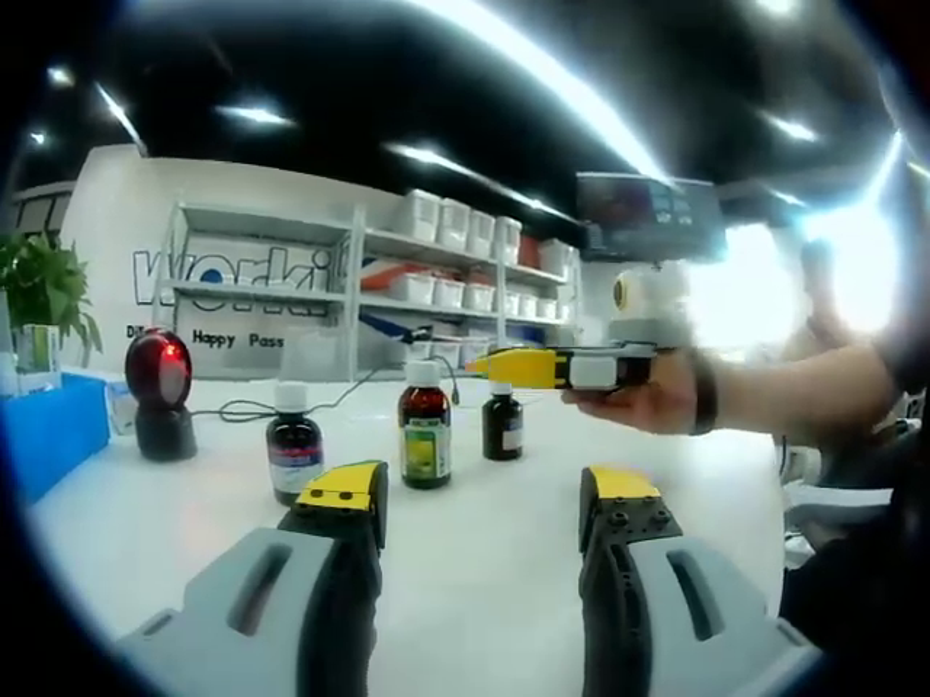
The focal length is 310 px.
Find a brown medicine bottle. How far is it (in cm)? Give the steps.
Pixel: (425, 414)
Edge pixels: (398, 424), (449, 424)
Span in the image = 449 - 398 = 51 px
True span: about 4.4 cm
Distance = focal length * true span / span in the image = 310 * 4.4 / 51 = 26.7 cm
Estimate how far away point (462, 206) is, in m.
2.94
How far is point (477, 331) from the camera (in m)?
3.24
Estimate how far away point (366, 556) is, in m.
0.07
